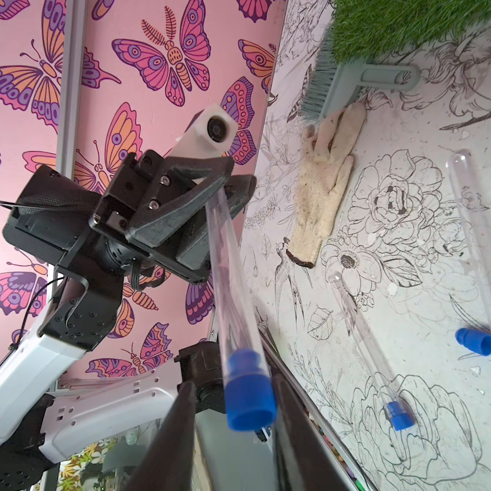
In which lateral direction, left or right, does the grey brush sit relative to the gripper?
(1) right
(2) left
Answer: (1)
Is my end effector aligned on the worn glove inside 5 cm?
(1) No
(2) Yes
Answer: (1)
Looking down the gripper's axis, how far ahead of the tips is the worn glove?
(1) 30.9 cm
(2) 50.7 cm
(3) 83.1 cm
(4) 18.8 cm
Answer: (1)
